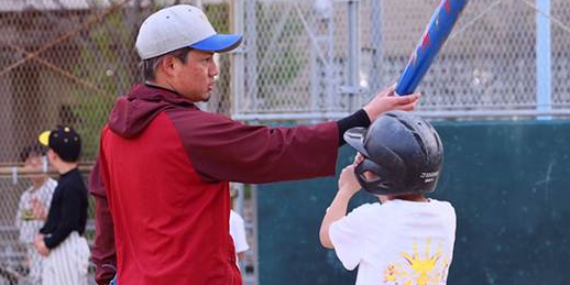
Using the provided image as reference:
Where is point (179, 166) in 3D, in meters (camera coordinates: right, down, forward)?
(-0.35, 0.08, 5.95)

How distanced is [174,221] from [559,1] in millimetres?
6422

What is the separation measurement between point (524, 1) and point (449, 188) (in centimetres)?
138

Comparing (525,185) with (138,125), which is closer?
(138,125)

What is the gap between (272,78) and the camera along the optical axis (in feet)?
40.4

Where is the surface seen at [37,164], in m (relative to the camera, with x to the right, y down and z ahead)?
(-1.81, 0.16, 13.03)

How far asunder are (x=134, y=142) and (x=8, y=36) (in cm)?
764

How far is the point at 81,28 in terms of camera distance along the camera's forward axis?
12454 millimetres

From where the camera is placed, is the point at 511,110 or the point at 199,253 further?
the point at 511,110

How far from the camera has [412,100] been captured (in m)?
6.18

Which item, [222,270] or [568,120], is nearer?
[222,270]

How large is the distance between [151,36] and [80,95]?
742 cm

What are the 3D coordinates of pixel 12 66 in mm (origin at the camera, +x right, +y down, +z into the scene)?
(-1938, -540, 12662)

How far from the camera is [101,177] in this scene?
7193mm

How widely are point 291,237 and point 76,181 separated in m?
1.58

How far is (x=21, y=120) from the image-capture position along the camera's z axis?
13.7m

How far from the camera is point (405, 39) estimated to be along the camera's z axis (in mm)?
12246

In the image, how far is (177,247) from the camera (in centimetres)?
593

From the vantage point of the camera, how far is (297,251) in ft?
39.7

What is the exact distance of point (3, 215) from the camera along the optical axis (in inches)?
548

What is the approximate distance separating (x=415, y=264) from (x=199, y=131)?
84 cm
